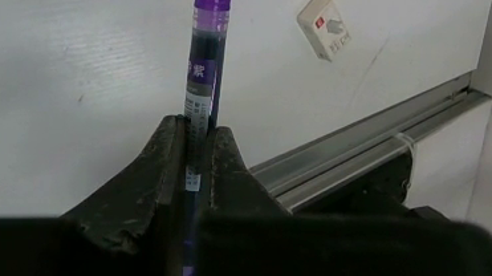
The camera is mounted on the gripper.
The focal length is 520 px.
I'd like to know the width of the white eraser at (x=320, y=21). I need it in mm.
34 mm.

